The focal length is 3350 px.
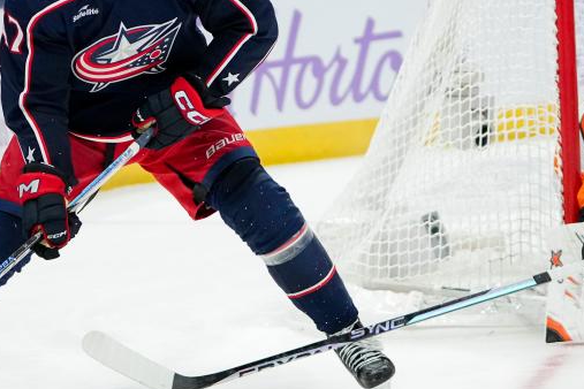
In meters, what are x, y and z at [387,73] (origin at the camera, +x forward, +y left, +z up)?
(14.26, -0.41, 0.52)

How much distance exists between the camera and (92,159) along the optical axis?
6.48m

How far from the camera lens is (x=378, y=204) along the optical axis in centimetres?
830

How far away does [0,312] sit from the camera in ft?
27.9

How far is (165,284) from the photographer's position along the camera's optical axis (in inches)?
356

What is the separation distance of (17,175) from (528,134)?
2.13 m

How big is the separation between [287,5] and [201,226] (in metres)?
3.01

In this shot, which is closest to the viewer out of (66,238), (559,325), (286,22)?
(66,238)

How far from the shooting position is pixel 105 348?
21.4 feet

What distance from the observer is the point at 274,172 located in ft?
44.2

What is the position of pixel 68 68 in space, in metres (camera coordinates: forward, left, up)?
(6.09, 0.41, 0.23)

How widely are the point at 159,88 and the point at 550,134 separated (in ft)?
5.94

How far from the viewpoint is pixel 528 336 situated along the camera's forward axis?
287 inches

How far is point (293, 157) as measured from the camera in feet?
46.0

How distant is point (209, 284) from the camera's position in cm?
895

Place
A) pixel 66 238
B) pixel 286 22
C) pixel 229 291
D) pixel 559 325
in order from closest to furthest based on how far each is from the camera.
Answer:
1. pixel 66 238
2. pixel 559 325
3. pixel 229 291
4. pixel 286 22

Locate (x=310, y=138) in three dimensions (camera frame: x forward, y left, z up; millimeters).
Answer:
(14063, -77, 234)

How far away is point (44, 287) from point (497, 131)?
60.5 inches

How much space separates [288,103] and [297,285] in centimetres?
767

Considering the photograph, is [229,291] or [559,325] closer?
[559,325]

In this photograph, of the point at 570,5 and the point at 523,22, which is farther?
the point at 523,22

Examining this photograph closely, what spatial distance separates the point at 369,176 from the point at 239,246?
1.76 metres
